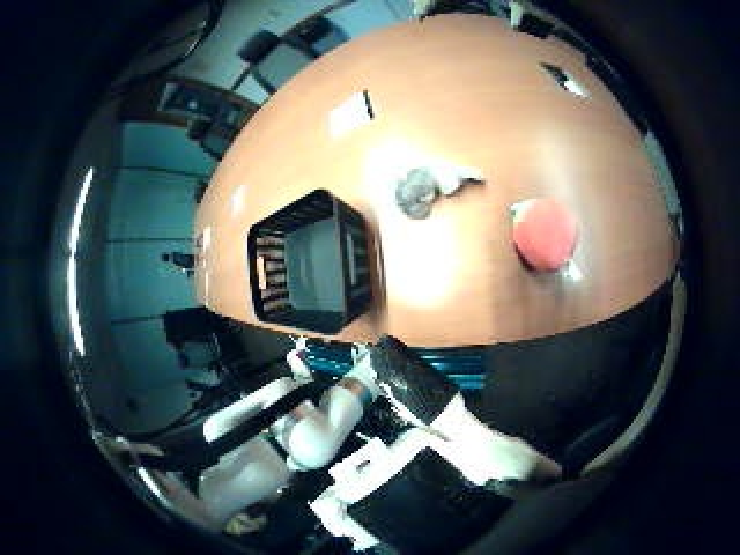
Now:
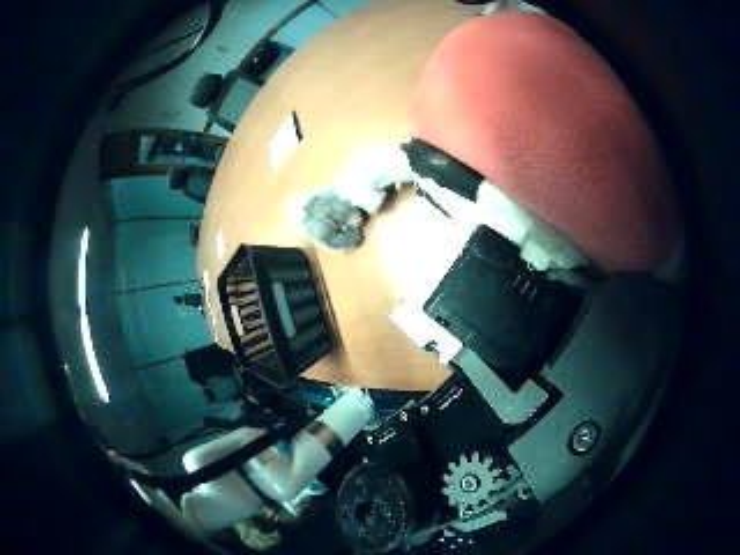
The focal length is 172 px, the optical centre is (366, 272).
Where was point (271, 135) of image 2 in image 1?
[336, 105]
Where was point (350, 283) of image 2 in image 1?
[408, 247]
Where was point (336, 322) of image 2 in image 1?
[384, 283]
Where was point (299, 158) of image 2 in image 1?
[366, 134]
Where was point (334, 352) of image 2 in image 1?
[372, 313]
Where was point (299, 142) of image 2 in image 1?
[370, 119]
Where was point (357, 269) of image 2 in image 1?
[417, 237]
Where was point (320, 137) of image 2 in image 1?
[393, 121]
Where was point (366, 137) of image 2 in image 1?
[442, 137]
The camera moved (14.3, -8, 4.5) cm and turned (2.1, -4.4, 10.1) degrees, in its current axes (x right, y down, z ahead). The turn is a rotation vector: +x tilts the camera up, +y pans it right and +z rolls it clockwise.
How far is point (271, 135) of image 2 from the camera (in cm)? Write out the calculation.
Same point in image 1: (336, 105)
Lens distortion: too large to triangulate
Depth by eye ≈ 44.5 cm
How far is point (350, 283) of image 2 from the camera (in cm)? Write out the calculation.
Same point in image 1: (408, 247)
Lens distortion: small
Corrected for the turn = (408, 247) rotated by (-2.1, 4.4, -10.1) degrees = (417, 245)
Shift in x = 417 - 350 = 67 px
Pixels from centre = 417 - 366 = 51 px
Depth = (focal length * move right - pixels from centre * move ahead) / shift = (172 * 14.3 - 51 * 4.5) / 67 = (2459.6 - 229.5) / 67 = 2230.1 / 67 = 33.3 cm
